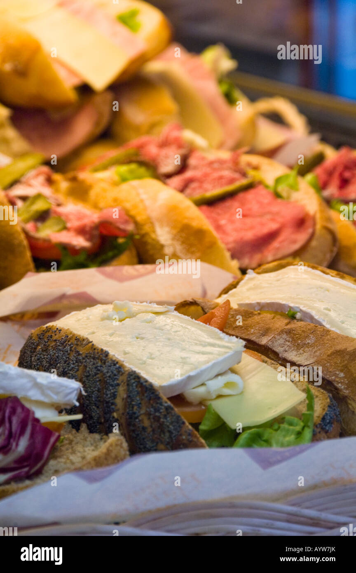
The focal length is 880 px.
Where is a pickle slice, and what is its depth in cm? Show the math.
Pixel: (222, 192)
Edges: (192, 202), (255, 181)
Size in pixels = √((255 - 192)² + (202 - 181)²) = 66 px
Physical size ≈ 5.1 cm
Distance = focal length × physical size / size in pixels = 880 × 5.1 / 66 = 68.0 cm
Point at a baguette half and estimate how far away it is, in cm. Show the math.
Pixel: (109, 391)
Edges: (30, 334), (205, 446)
Size in pixels = √((205 - 30)² + (446 - 334)²) = 208 px
Physical size ≈ 9.8 cm
Distance = focal length × physical size / size in pixels = 880 × 9.8 / 208 = 41.5 cm
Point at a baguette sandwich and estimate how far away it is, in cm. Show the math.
Pixel: (176, 379)
Edges: (28, 338), (339, 423)
Size in pixels = √((339 - 28)² + (423 - 338)²) = 322 px
Physical size ≈ 15.4 cm
Distance = focal length × physical size / size in pixels = 880 × 15.4 / 322 = 42.1 cm
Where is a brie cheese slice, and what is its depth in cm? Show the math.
Pixel: (158, 342)
Edges: (57, 320), (235, 363)
Size in pixels = √((235 - 57)² + (363 - 320)²) = 183 px
Physical size ≈ 9.1 cm
Distance = focal length × physical size / size in pixels = 880 × 9.1 / 183 = 43.8 cm
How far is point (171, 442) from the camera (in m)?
0.400
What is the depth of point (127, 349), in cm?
42.9
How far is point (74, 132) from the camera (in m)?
0.834
